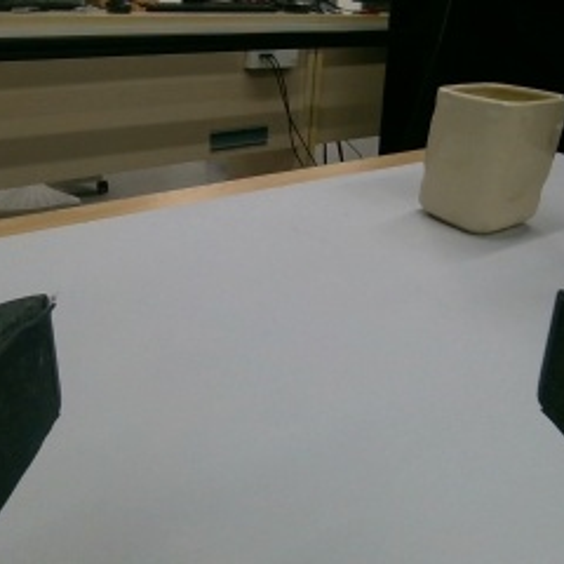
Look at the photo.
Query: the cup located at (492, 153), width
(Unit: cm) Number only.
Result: 9.7
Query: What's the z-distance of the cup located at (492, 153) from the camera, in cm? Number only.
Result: 39.0
